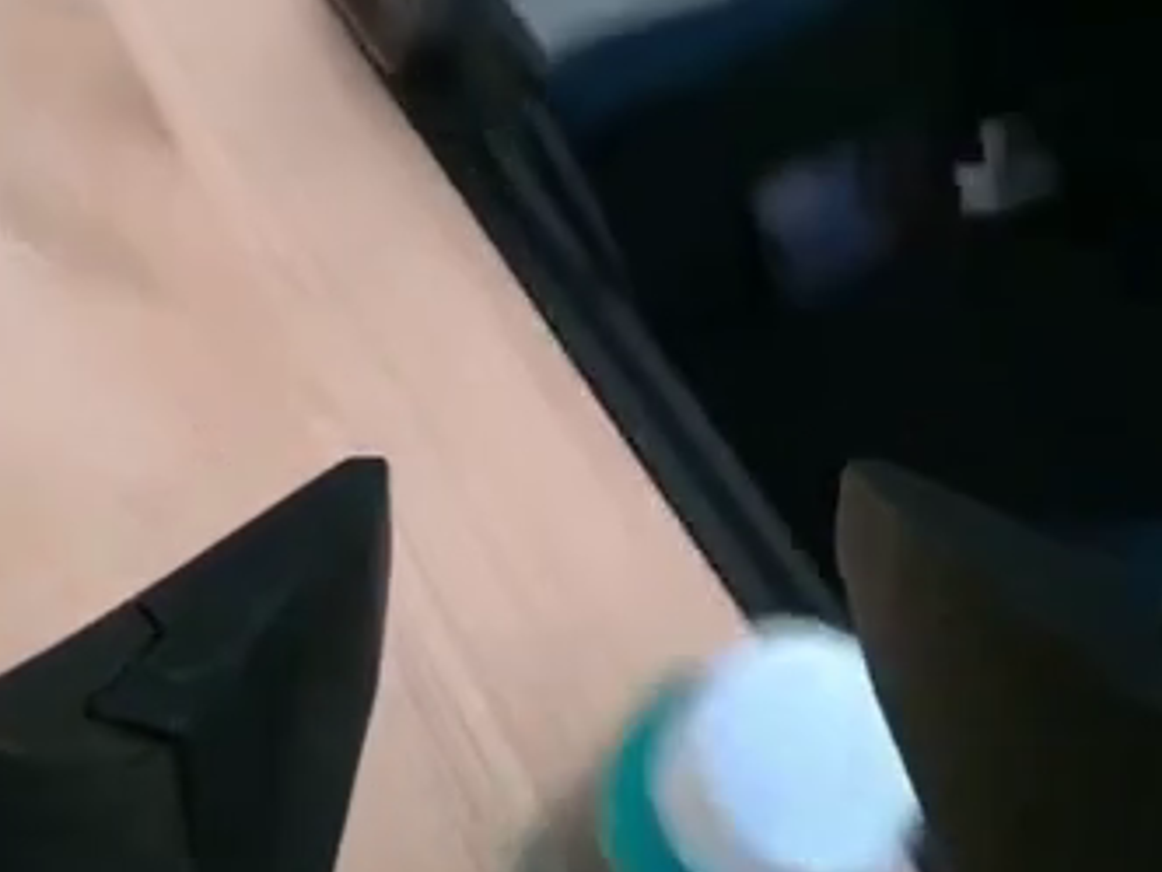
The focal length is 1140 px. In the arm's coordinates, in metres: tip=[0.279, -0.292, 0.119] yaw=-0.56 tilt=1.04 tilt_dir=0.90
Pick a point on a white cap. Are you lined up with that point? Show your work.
White cap: pixel (740, 800)
Spot straight below the gripper: (450, 859)
Offset right in the image: about 0.020 m
Offset up in the image: about -0.016 m, ignoring height (the point only appears above the landing spot because of the viewpoint)
Image right, in the arm's axes = (cos(yaw), sin(yaw)) = (cos(-0.56), sin(-0.56)) = (0.847, -0.531)
Image up, in the arm's axes = (-sin(yaw), cos(yaw)) = (0.531, 0.847)
Move = offset right * image right + offset up * image up = 0.020 * (0.847, -0.531) + (-0.016) * (0.531, 0.847) = (0.008, -0.024) m
New position = tip + move = (0.279, -0.292) + (0.008, -0.024) = (0.287, -0.316) m
Length of the move = sqrt(0.008^2 + (-0.024)^2) = 0.025 m
Lined up (within 0.02 m)? 0.025 >= 0.02, so no
